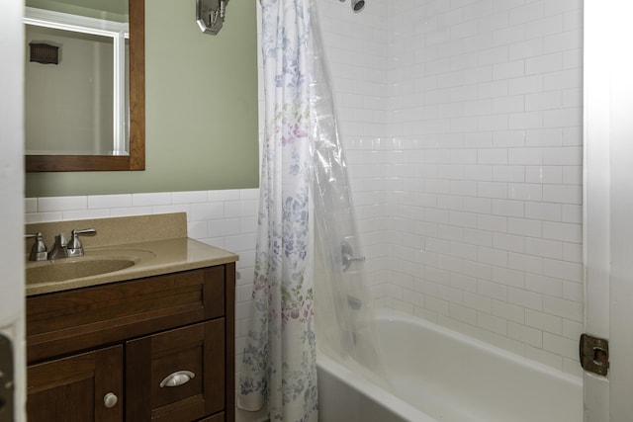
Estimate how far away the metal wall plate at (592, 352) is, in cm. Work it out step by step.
Endpoints: (593, 335), (593, 374)
Physical span ≈ 5.4 cm
Span in the image = 374 − 335 = 39 px
Focal length ≈ 430 px
Distance from the camera = focal length × physical span ÷ span in the image = 430 × 5.4 ÷ 39 = 59.5 cm
